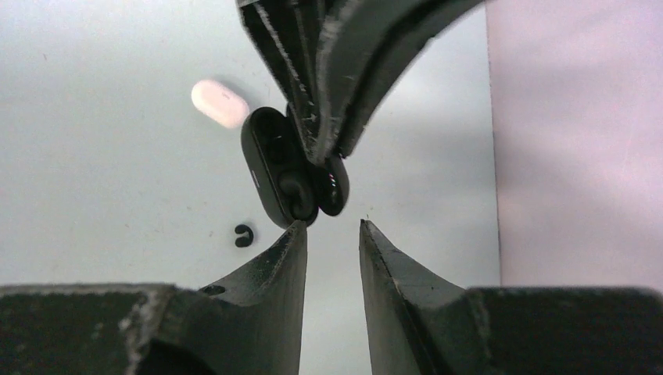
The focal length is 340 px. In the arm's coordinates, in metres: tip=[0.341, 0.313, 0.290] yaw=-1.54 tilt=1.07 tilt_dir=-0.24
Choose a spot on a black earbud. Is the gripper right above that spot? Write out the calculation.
Black earbud: pixel (295, 196)
Where the gripper would land: (232, 229)
Offset right in the picture ≈ -0.008 m (measured parallel to the ground, though from here the point appears right of the landing spot)
Offset up in the picture ≈ 0.016 m
Picture right, in the arm's axes = (cos(yaw), sin(yaw)) = (cos(-1.54), sin(-1.54)) = (0.031, -1.000)
Picture up, in the arm's axes = (-sin(yaw), cos(yaw)) = (1.000, 0.031)
Move = offset right × picture right + offset up × picture up = -0.008 × (0.031, -1.000) + 0.016 × (1.000, 0.031) = (0.016, 0.008) m
New position = tip + move = (0.341, 0.313) + (0.016, 0.008) = (0.357, 0.321) m
Length of the move = √(0.016² + 0.008²) = 0.018 m
Lined up (within 0.02 m)? 0.018 < 0.02, so yes
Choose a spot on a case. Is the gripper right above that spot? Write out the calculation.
Case: pixel (269, 160)
Where the gripper would land: (232, 229)
Offset right in the picture ≈ -0.022 m (measured parallel to the ground, though from here the point appears right of the landing spot)
Offset up in the picture ≈ 0.034 m
Picture right, in the arm's axes = (cos(yaw), sin(yaw)) = (cos(-1.54), sin(-1.54)) = (0.031, -1.000)
Picture up, in the arm's axes = (-sin(yaw), cos(yaw)) = (1.000, 0.031)
Move = offset right × picture right + offset up × picture up = -0.022 × (0.031, -1.000) + 0.034 × (1.000, 0.031) = (0.033, 0.023) m
New position = tip + move = (0.341, 0.313) + (0.033, 0.023) = (0.374, 0.336) m
Length of the move = √(0.033² + 0.023²) = 0.040 m
Lined up (within 0.02 m)? 0.040 ≥ 0.02, so no
